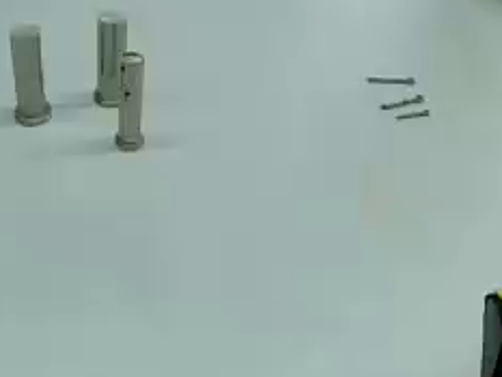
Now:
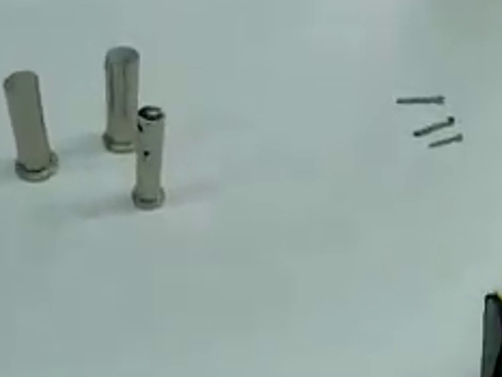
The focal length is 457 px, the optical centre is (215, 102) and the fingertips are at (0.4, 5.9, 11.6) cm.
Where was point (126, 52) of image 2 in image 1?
[115, 17]
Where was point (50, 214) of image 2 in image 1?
[41, 154]
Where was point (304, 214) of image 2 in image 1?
[272, 165]
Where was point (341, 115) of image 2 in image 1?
[315, 90]
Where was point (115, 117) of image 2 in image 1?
[105, 76]
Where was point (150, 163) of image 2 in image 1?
[131, 106]
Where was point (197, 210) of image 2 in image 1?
[173, 154]
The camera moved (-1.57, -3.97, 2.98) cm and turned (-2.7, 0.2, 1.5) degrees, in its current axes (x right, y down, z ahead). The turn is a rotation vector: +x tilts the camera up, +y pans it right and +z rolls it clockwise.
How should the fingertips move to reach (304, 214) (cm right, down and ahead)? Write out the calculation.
Match in image 1: (272, 165)
Lens distortion: small
Corrected for the turn = (272, 165) rotated by (2.7, -0.2, -1.5) degrees = (271, 142)
Parallax in y = 142 − 214 = -72 px
Pixels from centre = 142 − 102 = 40 px
Depth = (focal length × move down − pixels from centre × move ahead) / parallax = (457 × (-3.97) − 40 × 2.98) / (-72) = (-1814.29 − 119.2) / (-72) = -1933.49 / (-72) = 26.9 cm
Right of the camera ≈ 5.4 cm
Down from the camera ≈ 6.8 cm
Offset = (right, down, depth) − fingertips = (5.4, 6.8, 26.9) − (0.4, 5.9, 11.6) = (5.0, 0.9, 15.3) cm
Would closing now pinch that exact spot? no
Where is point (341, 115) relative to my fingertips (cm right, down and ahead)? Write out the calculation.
Match in image 1: (315, 90)
Lens distortion: small
Corrected for the turn = (315, 90) rotated by (2.7, -0.2, -1.5) degrees = (313, 66)
Parallax in y = 66 − 115 = -49 px
Pixels from centre = 66 − 102 = -36 px
Depth = (focal length × move down − pixels from centre × move ahead) / parallax = (457 × (-3.97) − (-36) × 2.98) / (-49) = (-1814.29 − (-107.28)) / (-49) = -1707.01 / (-49) = 34.8 cm
Right of the camera ≈ 9.9 cm
Down from the camera ≈ 1.0 cm
Offset = (right, down, depth) − fingertips = (9.9, 1.0, 34.8) − (0.4, 5.9, 11.6) = (9.5, -4.9, 23.2) cm
Would closing now pinch that exact spot? no
